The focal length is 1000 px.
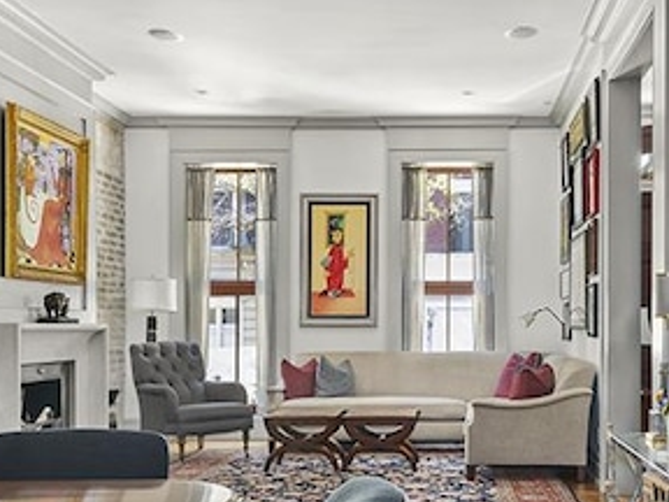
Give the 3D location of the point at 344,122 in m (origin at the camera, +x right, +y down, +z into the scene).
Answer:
(0.11, -1.18, 9.42)

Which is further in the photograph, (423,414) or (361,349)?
(361,349)

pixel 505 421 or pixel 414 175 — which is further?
pixel 414 175

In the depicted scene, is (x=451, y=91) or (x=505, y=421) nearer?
(x=505, y=421)

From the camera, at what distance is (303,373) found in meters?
8.53

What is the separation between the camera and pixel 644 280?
6750mm

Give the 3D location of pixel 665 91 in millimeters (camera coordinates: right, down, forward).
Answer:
(1474, -710, 4408)

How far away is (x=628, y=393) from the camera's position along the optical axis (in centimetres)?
598

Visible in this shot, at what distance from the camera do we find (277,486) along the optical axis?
631cm

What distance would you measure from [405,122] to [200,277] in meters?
2.37

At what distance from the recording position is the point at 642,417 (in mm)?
6149

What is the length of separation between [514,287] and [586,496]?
3319 millimetres

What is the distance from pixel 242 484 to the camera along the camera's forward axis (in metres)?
6.46

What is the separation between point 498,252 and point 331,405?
92.7 inches

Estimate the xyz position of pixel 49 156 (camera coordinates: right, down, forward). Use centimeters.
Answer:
(-183, -59, 684)

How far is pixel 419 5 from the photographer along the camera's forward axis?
610 centimetres

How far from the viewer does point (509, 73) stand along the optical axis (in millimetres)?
7675

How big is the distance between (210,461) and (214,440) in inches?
62.2

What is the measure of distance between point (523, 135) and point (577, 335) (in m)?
2.13

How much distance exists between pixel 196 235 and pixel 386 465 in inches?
127

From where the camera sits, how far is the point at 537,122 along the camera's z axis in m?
9.18
